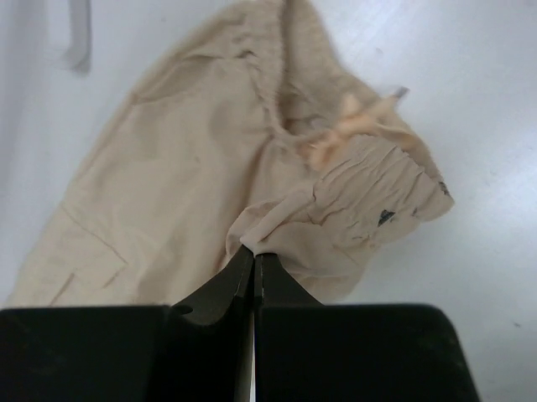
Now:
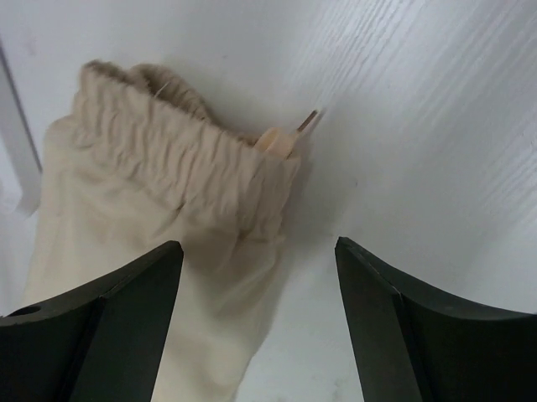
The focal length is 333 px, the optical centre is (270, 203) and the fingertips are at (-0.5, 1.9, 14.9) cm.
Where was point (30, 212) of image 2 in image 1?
[73, 65]
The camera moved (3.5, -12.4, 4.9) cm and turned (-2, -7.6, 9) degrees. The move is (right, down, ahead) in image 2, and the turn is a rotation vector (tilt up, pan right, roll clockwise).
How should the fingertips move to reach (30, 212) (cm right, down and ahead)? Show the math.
Same point in image 1: (73, 65)
Lens distortion: small
Corrected for the turn = (73, 65) rotated by (2, 7.6, -9) degrees = (108, 89)
Shift in y = 89 - 212 = -123 px
Pixels from centre = 89 - 203 = -114 px
Depth = (focal length * move down - pixels from centre * move ahead) / shift = (333 * (-12.4) - (-114) * 4.9) / (-123) = (-4129.2 - (-558.6)) / (-123) = -3570.6 / (-123) = 29.0 cm
Right of the camera: about -21.2 cm
Down from the camera: about 0.8 cm
Offset = (right, down, depth) - fingertips = (-21.2, 0.8, 29.0) - (-0.5, 1.9, 14.9) = (-20.7, -1.1, 14.1) cm
Is that point where the fingertips would close? no
